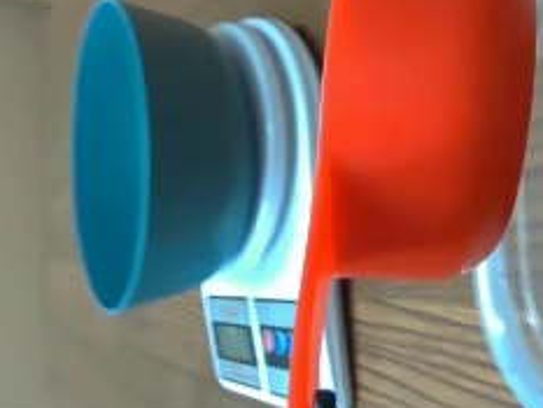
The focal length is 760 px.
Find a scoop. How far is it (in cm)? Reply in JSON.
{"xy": [432, 29], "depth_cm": 10.5}
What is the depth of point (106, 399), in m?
0.821
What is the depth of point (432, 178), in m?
0.106
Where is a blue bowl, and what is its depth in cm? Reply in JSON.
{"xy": [161, 108], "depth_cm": 33.6}
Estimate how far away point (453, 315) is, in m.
0.314
